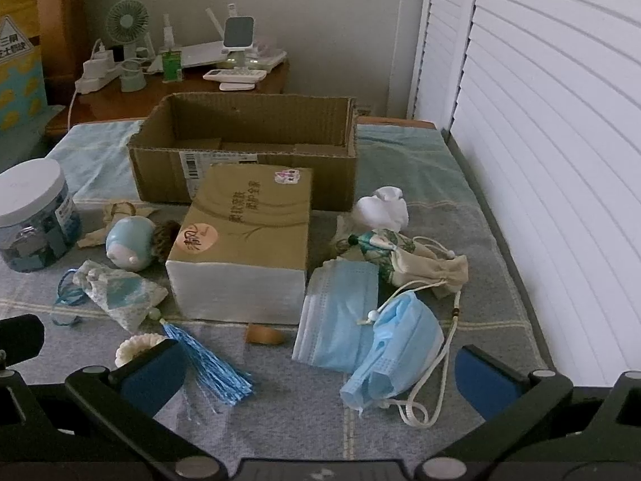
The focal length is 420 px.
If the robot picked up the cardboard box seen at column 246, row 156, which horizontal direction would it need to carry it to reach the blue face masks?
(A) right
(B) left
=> (A)
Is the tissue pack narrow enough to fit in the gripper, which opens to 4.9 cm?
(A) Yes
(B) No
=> (B)
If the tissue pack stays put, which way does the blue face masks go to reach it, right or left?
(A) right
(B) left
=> (B)
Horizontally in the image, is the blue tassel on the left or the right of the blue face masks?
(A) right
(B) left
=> (B)
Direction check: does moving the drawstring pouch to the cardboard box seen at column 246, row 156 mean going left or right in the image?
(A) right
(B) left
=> (B)
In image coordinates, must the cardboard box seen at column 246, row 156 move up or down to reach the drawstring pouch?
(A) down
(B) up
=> (A)
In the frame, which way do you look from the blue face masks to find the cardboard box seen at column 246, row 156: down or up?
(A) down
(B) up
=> (B)
